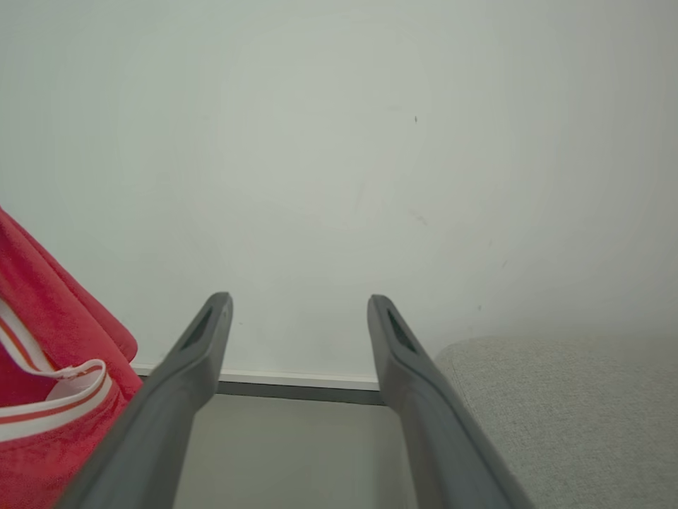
From the viewpoint of this photo, the point at column 491, row 121 is 23 inches away.
Along the camera's viewing axis, the point at column 409, row 96 is 23 inches out.
Looking through the camera, the point at column 19, row 75 is about 23 inches away.
As the crow flies, the point at column 19, row 75 to the point at column 576, row 64 is 37 inches.
From the point at column 510, row 208 to the point at column 222, row 51 it is 21 inches.
From where the picture was taken, the point at column 576, row 64 is about 22 inches away.
